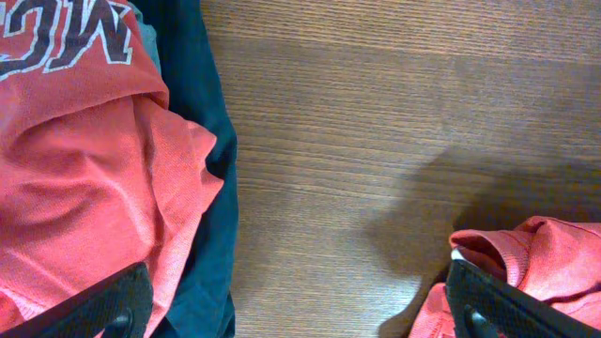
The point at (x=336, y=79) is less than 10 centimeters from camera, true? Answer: Nope
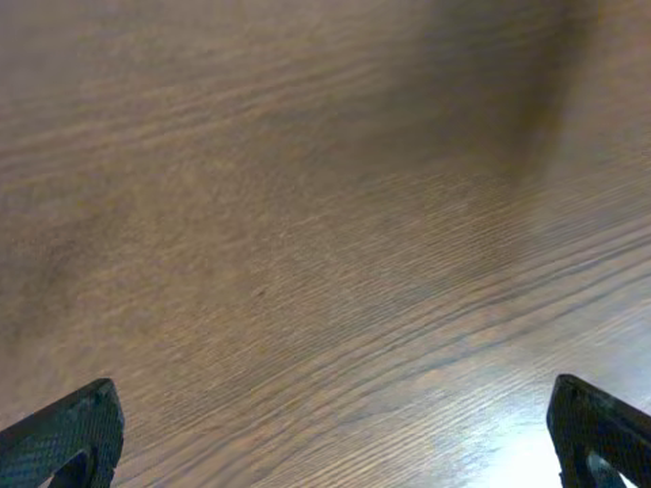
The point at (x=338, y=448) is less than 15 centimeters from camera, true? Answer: Nope
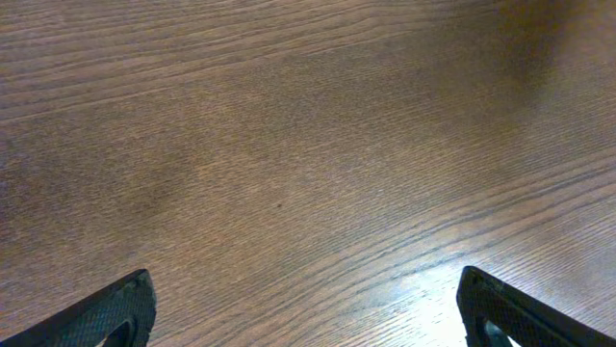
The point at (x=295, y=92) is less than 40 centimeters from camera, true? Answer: Yep
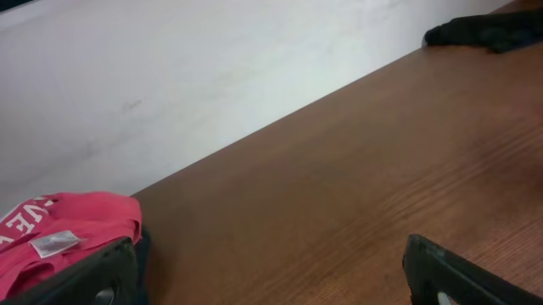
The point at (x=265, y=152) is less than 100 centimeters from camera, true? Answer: Yep
